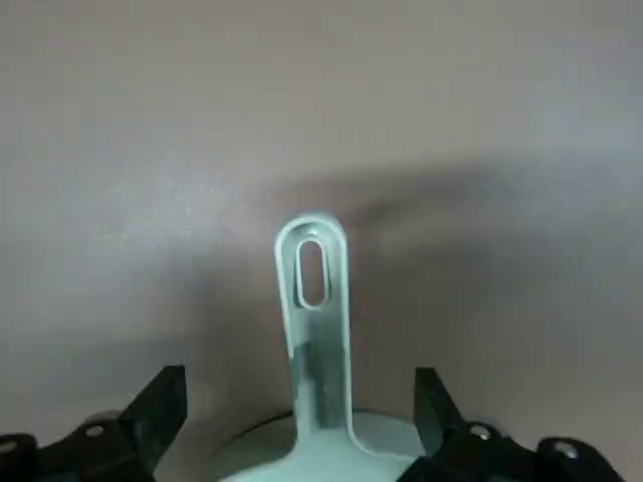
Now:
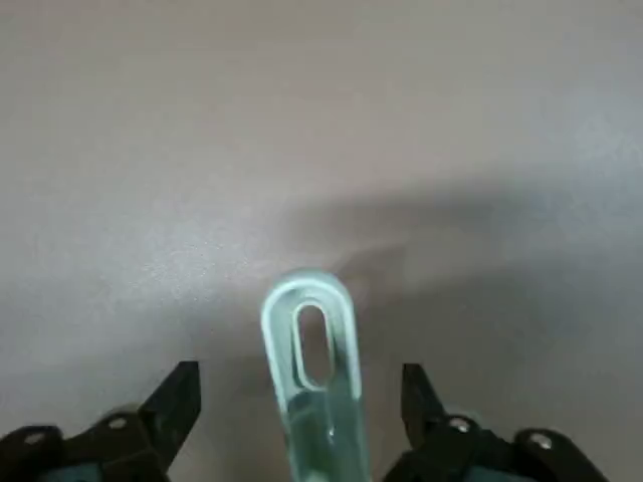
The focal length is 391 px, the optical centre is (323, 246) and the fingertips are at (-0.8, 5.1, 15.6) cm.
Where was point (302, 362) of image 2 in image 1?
[301, 287]
